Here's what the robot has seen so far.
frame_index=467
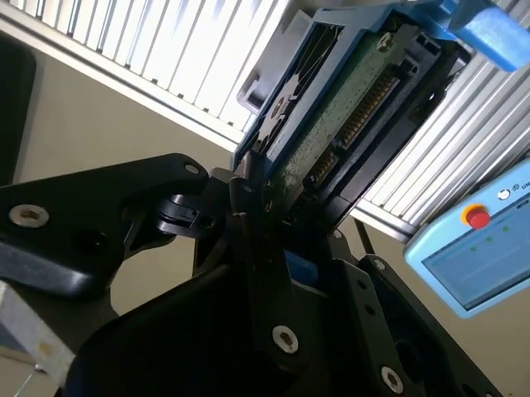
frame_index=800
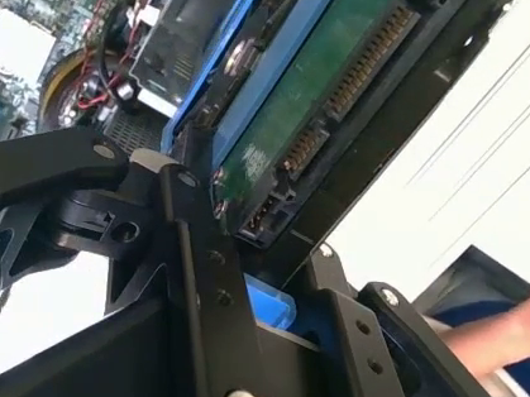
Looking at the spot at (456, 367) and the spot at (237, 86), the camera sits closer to the spot at (456, 367).
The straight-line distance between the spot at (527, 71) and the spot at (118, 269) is 439 mm.
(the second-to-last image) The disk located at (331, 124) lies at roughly 110 mm from the camera.
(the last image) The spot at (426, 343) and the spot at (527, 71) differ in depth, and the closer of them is the spot at (426, 343).
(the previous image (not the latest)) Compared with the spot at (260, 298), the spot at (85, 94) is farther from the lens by 1206 mm.
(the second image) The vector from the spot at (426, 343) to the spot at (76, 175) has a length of 78 mm.
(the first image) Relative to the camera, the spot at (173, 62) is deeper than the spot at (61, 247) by 384 mm.
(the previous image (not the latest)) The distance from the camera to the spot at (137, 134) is 1343 mm.
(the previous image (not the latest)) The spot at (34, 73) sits 1240 mm from the camera.
